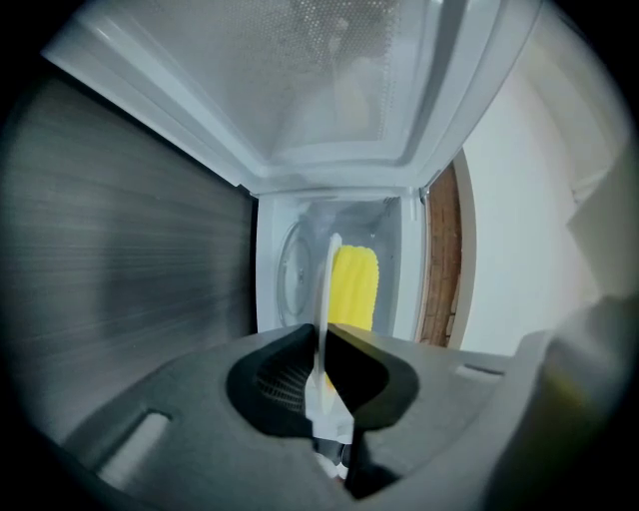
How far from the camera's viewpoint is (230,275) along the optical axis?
180mm

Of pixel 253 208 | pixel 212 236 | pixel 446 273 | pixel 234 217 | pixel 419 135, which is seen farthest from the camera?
pixel 446 273

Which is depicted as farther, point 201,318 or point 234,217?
point 234,217

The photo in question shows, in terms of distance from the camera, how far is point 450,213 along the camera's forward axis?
1.846ft

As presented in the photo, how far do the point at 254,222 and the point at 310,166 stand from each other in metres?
0.13

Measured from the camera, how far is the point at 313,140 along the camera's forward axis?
0.372 ft

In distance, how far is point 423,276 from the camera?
171 mm

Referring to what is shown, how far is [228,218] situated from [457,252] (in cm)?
85.3

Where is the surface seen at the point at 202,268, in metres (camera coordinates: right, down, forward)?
(-0.127, 0.016, 0.138)

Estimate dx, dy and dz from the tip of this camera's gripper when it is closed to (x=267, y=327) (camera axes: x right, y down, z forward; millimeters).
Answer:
(-88, 59, 100)

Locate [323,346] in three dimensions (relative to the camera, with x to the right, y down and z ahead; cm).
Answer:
(0.3, 6.6, 9.7)

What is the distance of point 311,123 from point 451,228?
778 mm

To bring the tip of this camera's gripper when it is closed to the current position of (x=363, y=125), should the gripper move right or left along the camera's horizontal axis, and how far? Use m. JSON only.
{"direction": "right", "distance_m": 0.026}

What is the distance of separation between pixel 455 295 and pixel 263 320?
31.72 inches

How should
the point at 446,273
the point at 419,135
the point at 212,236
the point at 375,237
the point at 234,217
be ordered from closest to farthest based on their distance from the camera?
the point at 419,135, the point at 212,236, the point at 234,217, the point at 375,237, the point at 446,273

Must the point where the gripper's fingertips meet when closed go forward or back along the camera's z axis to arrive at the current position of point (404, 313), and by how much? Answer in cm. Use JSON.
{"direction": "forward", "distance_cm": 6.7}

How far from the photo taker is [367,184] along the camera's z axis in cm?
16.8

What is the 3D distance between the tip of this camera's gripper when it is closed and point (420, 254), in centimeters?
14.6

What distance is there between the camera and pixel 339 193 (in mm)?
191

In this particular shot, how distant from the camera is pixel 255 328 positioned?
0.737ft

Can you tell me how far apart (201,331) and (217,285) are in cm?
5.6

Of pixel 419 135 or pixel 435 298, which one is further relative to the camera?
pixel 435 298

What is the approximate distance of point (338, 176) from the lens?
6.37 inches

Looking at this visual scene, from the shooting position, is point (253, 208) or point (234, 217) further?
point (253, 208)

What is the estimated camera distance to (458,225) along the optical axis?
1.814 feet

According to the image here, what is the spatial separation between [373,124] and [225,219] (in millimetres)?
188

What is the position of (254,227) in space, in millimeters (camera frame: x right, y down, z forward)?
(-106, -44, 229)
